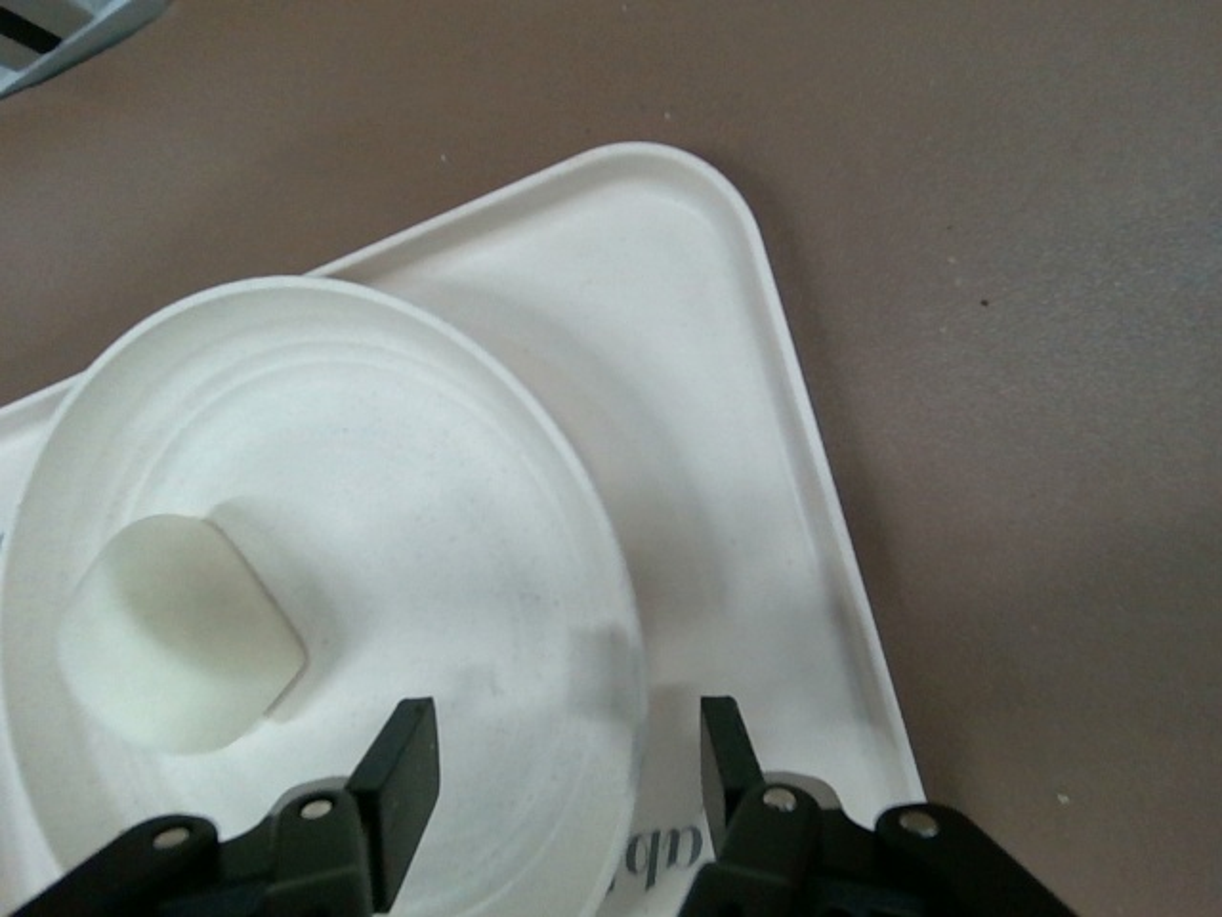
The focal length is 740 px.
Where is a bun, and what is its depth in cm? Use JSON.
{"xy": [182, 633], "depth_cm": 18.0}
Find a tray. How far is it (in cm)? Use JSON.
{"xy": [726, 381], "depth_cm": 17.8}
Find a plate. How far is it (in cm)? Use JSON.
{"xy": [380, 440], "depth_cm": 19.9}
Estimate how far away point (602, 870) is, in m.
0.17
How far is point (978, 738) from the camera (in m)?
0.17
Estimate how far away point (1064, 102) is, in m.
0.16
